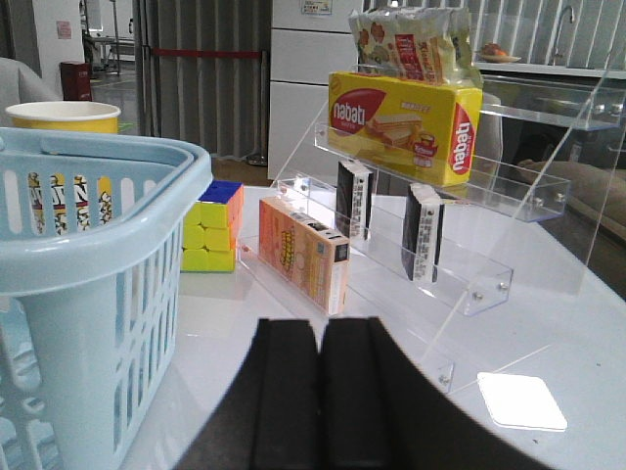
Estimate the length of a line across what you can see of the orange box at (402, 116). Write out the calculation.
Actual size ≈ 9.3 cm
Edge pixels: (395, 171), (407, 79)
Size in pixels = √((407 − 395)² + (171 − 79)²) = 93 px
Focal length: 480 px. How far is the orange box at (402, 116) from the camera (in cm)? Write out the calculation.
Distance = focal length × actual size ÷ size in pixels = 480 × 9.3 ÷ 93 = 48.0 cm
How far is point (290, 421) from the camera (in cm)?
7.9
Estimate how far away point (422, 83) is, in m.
0.48
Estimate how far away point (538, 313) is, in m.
0.55
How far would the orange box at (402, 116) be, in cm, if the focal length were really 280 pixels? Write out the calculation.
Distance = focal length × actual size ÷ size in pixels = 280 × 9.3 ÷ 93 = 28.0 cm
